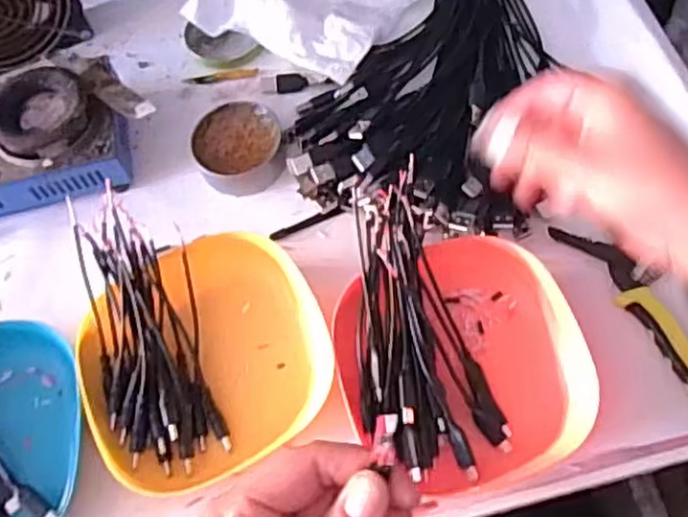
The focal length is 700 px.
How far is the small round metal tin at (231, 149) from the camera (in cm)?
50.5
